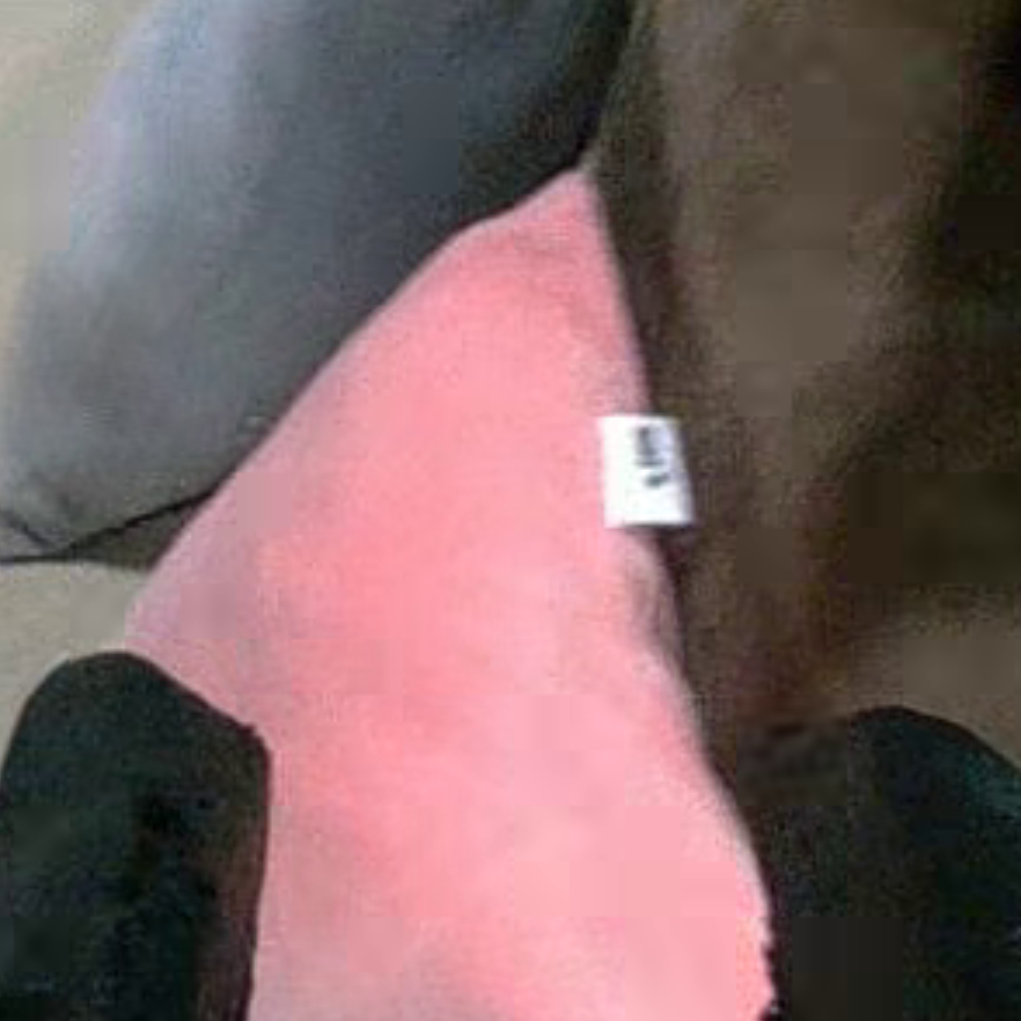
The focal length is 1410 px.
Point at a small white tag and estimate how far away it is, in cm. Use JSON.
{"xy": [644, 467], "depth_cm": 29.8}
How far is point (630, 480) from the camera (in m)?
0.296
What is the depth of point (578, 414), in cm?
30.5
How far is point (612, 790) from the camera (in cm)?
24.8
